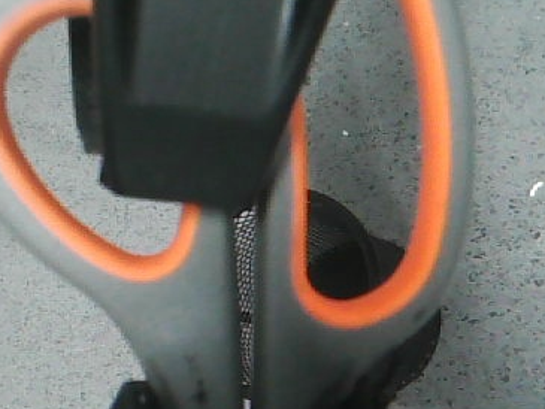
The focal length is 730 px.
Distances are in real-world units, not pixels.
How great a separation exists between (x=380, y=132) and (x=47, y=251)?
0.32 meters

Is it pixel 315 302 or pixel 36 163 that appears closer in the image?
pixel 315 302

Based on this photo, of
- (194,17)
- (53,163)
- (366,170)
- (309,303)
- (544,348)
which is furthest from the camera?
(53,163)

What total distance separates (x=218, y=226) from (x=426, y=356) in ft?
0.90

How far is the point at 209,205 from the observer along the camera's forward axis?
9.6 cm

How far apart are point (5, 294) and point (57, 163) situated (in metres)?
0.10

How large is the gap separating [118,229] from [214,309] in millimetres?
384

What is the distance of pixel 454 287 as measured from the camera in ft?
1.19

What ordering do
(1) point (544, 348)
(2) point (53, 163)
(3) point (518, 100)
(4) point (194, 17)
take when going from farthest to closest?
(2) point (53, 163) → (3) point (518, 100) → (1) point (544, 348) → (4) point (194, 17)

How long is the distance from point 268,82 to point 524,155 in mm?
309

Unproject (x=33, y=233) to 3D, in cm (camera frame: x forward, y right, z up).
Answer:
(9.8, -3.2, -0.4)

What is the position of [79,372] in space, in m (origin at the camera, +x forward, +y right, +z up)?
(0.458, -0.121, -0.106)

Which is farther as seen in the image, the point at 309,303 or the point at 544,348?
the point at 544,348

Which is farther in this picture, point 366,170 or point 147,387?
point 366,170

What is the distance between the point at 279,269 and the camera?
0.10m

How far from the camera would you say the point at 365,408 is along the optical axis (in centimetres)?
10.3

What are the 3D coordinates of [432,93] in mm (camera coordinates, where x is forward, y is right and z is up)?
(97, 21, 14)

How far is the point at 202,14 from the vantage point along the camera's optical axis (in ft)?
0.26

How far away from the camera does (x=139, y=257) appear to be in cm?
10.3

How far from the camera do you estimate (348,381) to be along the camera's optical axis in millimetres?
108

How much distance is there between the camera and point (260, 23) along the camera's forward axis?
7.9 centimetres

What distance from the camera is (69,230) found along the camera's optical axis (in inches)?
3.87
